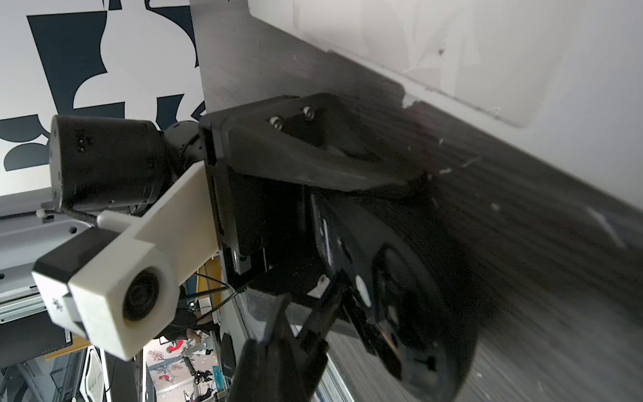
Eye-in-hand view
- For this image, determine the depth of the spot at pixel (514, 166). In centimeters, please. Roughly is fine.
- Somewhere near 9 cm.
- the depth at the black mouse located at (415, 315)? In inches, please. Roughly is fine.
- Close to 4 in.
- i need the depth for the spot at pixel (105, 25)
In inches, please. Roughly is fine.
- 21 in from the camera.
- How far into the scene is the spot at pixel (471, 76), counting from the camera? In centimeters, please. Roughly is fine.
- Maybe 9 cm.
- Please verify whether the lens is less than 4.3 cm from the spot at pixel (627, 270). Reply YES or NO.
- NO
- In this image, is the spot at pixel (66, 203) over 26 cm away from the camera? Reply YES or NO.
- NO
